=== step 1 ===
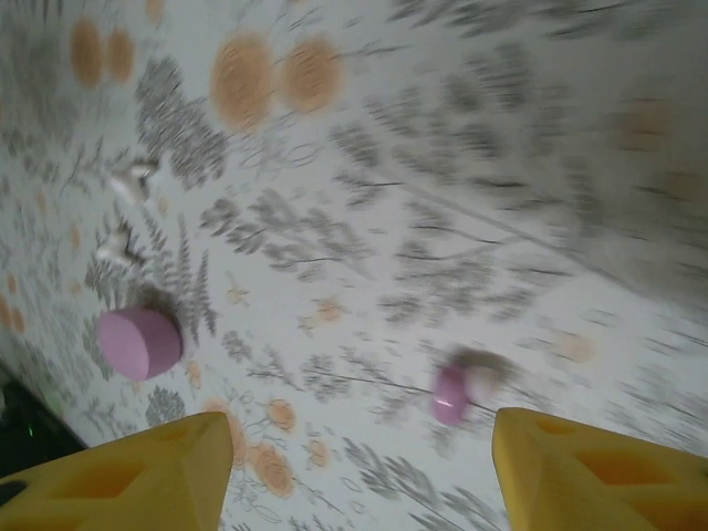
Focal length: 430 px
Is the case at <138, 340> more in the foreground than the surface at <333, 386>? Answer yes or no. no
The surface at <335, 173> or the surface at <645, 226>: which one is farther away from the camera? the surface at <335, 173>
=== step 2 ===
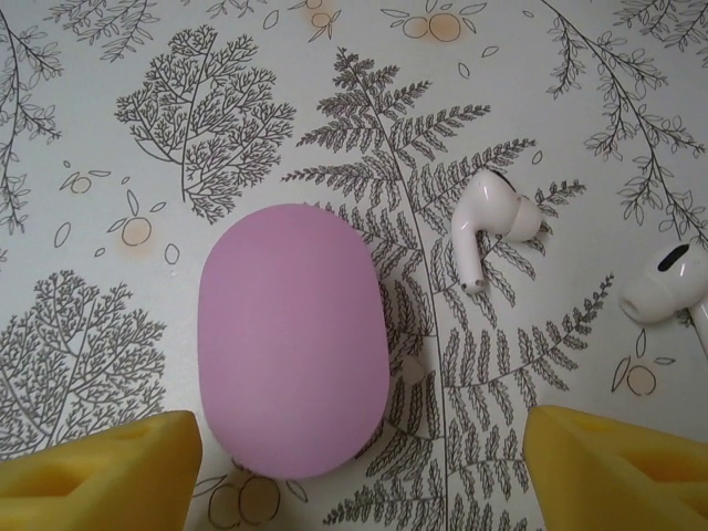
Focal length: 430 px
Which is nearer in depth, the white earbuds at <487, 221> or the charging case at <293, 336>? the charging case
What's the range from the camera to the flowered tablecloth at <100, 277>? 0.123 meters
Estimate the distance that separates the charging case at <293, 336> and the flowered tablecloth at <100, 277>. 0.069 meters
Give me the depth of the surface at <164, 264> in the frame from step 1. 0.260 meters
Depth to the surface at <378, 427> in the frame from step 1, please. 0.186 meters
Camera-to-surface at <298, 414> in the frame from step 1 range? 0.214 meters
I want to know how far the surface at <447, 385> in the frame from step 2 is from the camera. 0.110 meters
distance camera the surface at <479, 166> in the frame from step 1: 0.142 meters
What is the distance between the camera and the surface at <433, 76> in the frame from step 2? 0.142 meters
